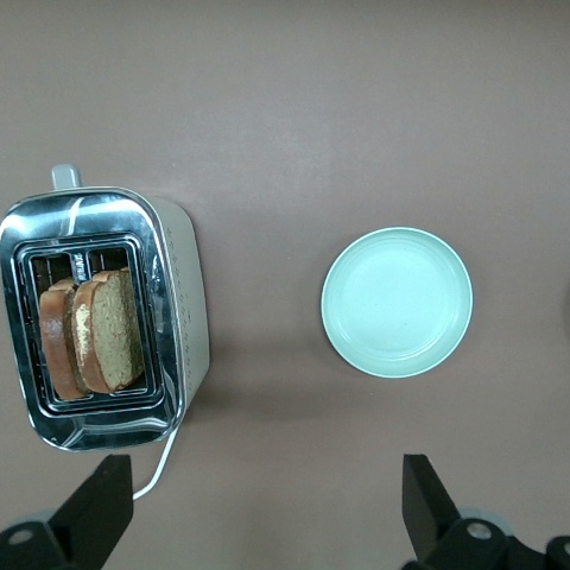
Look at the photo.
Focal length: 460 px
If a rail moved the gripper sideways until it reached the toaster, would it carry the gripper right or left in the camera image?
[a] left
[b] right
a
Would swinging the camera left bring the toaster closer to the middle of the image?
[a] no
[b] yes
b
